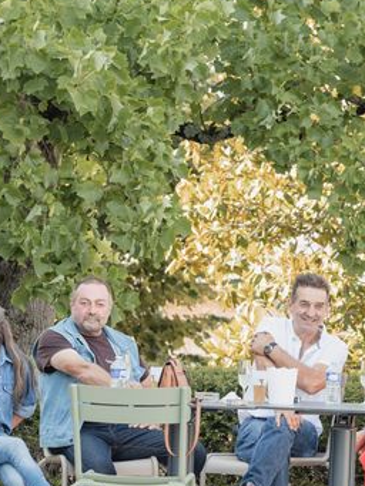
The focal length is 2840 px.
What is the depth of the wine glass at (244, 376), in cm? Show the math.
Endpoints: (245, 359), (244, 398)
Physical size ≈ 18.7 cm
Apparent size = √((245 - 244)² + (398 - 359)²) = 39 px
Depth = focal length × physical size / apparent size = 2840 × 18.7 / 39 = 1361.7 cm
